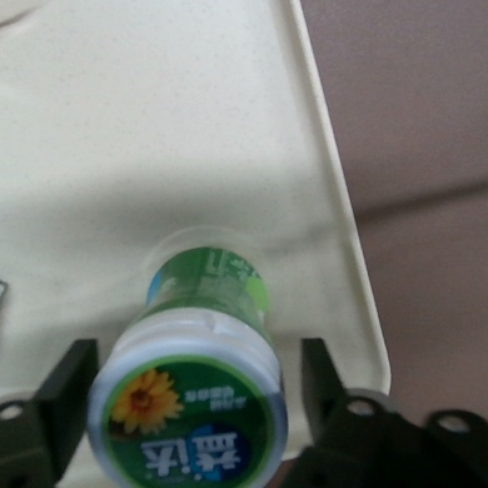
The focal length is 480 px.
Query: how much left or right till im lined up with the tray @ (x=140, y=113)
(in centimeters) A rough figure will do. Just the number. Use signs: + is right.
Result: -3
